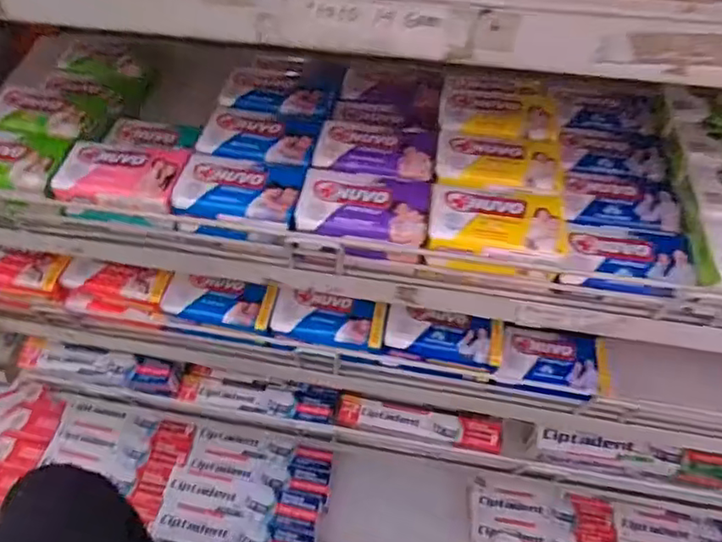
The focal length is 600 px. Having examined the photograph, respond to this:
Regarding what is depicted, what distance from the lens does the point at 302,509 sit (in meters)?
0.789

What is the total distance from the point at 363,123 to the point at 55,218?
0.233 meters

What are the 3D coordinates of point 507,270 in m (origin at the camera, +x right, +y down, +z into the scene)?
(0.093, -0.001, 0.396)

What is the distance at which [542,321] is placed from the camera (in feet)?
1.404

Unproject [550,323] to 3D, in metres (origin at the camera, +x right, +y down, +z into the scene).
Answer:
(0.129, 0.036, 0.429)

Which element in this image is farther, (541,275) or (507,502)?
(507,502)

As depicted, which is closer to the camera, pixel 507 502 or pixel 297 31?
pixel 297 31

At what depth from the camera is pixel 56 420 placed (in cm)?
86.3

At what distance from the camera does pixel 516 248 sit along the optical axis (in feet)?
1.221

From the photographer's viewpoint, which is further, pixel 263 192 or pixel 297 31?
pixel 263 192

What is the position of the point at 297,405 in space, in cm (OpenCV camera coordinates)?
(-6.8, 14.1, 63.0)

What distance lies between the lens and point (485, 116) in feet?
1.452

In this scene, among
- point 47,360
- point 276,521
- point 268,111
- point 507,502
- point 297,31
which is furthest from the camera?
point 507,502

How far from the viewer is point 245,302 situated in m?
0.497

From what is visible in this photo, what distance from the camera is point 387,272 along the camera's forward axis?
0.414m

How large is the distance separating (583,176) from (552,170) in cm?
4.3

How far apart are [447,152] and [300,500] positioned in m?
0.559

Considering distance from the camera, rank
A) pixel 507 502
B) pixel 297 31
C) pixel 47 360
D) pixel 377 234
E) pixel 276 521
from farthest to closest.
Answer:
pixel 507 502 > pixel 276 521 > pixel 47 360 > pixel 377 234 > pixel 297 31

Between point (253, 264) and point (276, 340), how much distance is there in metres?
0.102

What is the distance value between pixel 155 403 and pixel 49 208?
30.1cm

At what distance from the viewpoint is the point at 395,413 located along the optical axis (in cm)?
62.8

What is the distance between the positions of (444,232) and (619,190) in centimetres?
14.5

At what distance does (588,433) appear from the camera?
62.7cm
